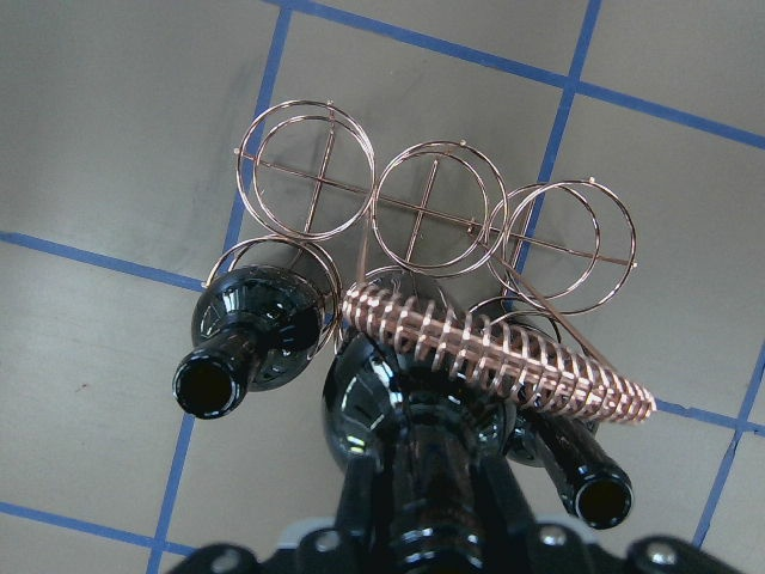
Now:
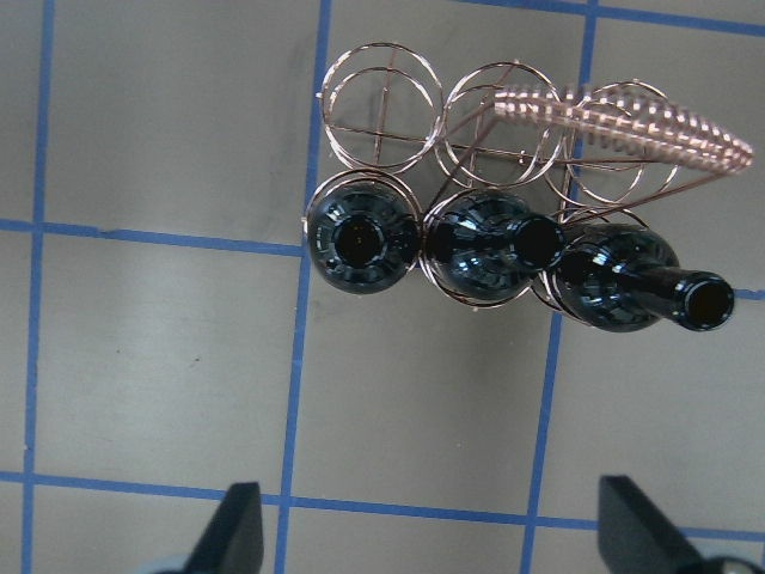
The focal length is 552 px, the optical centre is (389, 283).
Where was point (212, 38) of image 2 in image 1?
[149, 41]
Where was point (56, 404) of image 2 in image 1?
out of view
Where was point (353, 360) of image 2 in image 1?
[253, 413]
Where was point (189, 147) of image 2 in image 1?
[106, 156]
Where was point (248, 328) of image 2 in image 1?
[144, 361]
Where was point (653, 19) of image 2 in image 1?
[635, 107]
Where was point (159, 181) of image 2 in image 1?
[68, 187]
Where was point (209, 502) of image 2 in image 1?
[76, 533]
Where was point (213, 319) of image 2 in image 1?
[107, 346]
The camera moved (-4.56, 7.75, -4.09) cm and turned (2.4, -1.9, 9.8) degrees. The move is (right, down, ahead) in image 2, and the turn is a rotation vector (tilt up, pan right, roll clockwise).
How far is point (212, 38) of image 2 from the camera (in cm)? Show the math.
In image 1: (149, 41)
Lens distortion: small
Without the rotation = (149, 41) rotated by (-2.4, 1.9, -9.8) degrees = (140, 112)
Disparity in y = 112 - 38 = 74 px
Pixels from centre = 112 - 283 = -171 px
Depth = (focal length × move down - pixels from centre × move ahead) / disparity = (552 × 7.75 - (-171) × (-4.09)) / 74 = (4278 - 699.39) / 74 = 3578.61 / 74 = 48.4 cm
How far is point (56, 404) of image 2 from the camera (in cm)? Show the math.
In image 1: out of view, so can't triangulate
Estimated depth ≈ 51.7 cm
